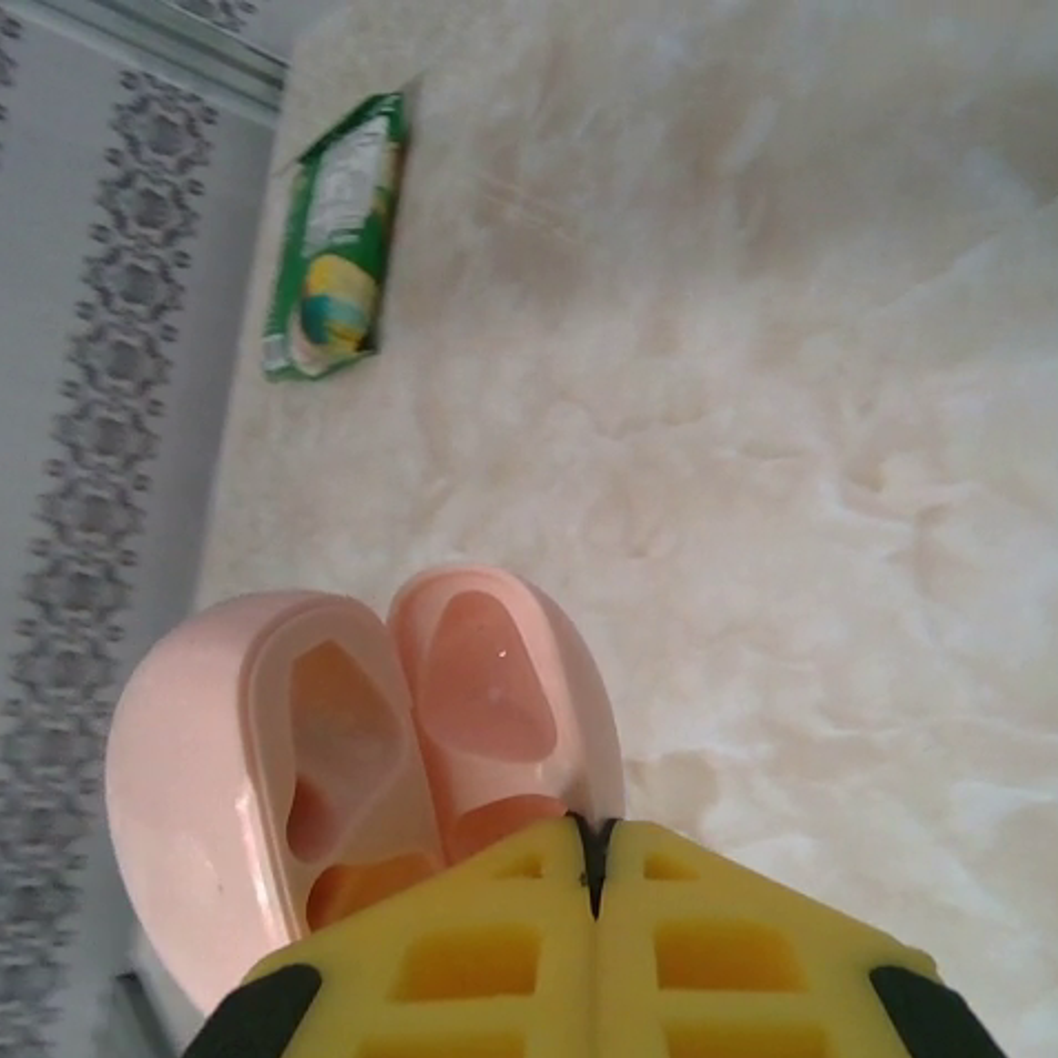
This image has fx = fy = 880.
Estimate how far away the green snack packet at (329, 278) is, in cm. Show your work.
Physical size ≈ 14.9 cm
Edges: (314, 378), (354, 112)
Apparent size = sqrt((354 - 314)^2 + (378 - 112)^2) = 269 px
Distance = focal length * physical size / apparent size = 880 * 14.9 / 269 = 48.7 cm
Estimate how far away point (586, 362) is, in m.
0.323
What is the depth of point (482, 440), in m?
0.370
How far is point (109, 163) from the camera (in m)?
0.650
